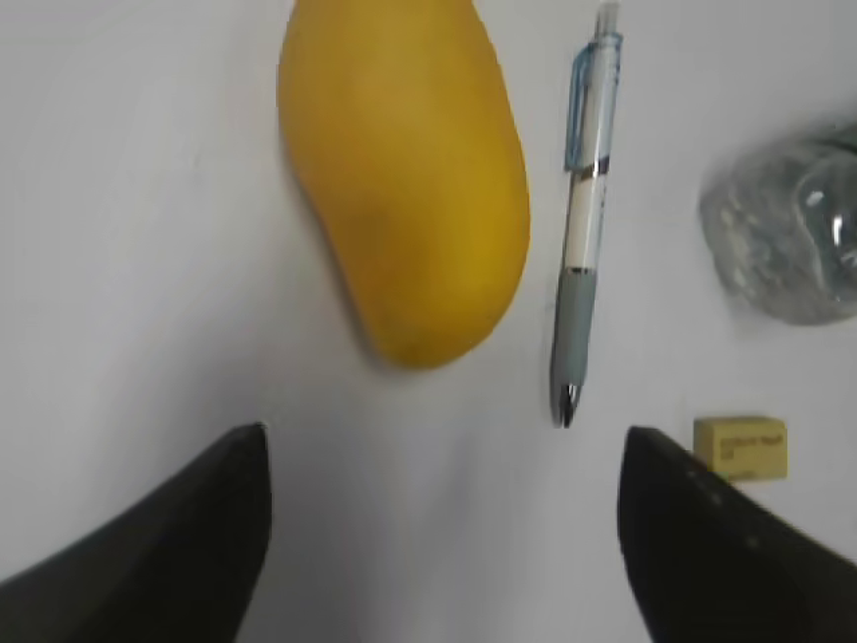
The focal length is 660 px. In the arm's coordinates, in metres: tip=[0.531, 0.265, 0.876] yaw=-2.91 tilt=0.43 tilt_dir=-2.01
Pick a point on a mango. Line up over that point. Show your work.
Mango: at (409, 176)
Spot straight below the gripper: (354, 383)
Error right in the picture ≈ 0.006 m
Error up in the picture ≈ 0.060 m
Picture right, in the arm's axes = (cos(yaw), sin(yaw)) = (cos(-2.91), sin(-2.91)) = (-0.973, -0.230)
Picture up, in the arm's axes = (-sin(yaw), cos(yaw)) = (0.230, -0.973)
Move = error right × picture right + error up × picture up = 0.006 × (-0.973, -0.230) + 0.060 × (0.230, -0.973) = (0.008, -0.060) m
Goal = tip + move = (0.531, 0.265) + (0.008, -0.060) = (0.539, 0.205) m
Distance to move = √(0.008² + (-0.060)²) = 0.061 m
Lined up to begin with (within 0.02 m)? 0.061 ≥ 0.02, so no
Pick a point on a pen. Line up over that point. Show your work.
Pen: at (583, 228)
Spot straight below the gripper: (354, 383)
Error right in the picture ≈ 0.079 m
Error up in the picture ≈ 0.051 m
Picture right, in the arm's axes = (cos(yaw), sin(yaw)) = (cos(-2.91), sin(-2.91)) = (-0.973, -0.230)
Picture up, in the arm's axes = (-sin(yaw), cos(yaw)) = (0.230, -0.973)
Move = error right × picture right + error up × picture up = 0.079 × (-0.973, -0.230) + 0.051 × (0.230, -0.973) = (-0.065, -0.068) m
Goal = tip + move = (0.531, 0.265) + (-0.065, -0.068) = (0.466, 0.197) m
Distance to move = √((-0.065)² + (-0.068)²) = 0.094 m
Lined up to begin with (within 0.02 m)? 0.094 ≥ 0.02, so no
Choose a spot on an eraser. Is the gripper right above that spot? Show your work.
Eraser: at (739, 448)
Spot straight below the gripper: (354, 383)
Error right in the picture ≈ 0.140 m
Error up in the picture ≈ -0.028 m
Picture right, in the arm's axes = (cos(yaw), sin(yaw)) = (cos(-2.91), sin(-2.91)) = (-0.973, -0.230)
Picture up, in the arm's axes = (-sin(yaw), cos(yaw)) = (0.230, -0.973)
Move = error right × picture right + error up × picture up = 0.140 × (-0.973, -0.230) + (-0.028) × (0.230, -0.973) = (-0.143, -0.005) m
Goal = tip + move = (0.531, 0.265) + (-0.143, -0.005) = (0.388, 0.260) m
Distance to move = √((-0.143)² + (-0.005)²) = 0.143 m
Lined up (within 0.02 m)? 0.143 ≥ 0.02, so no
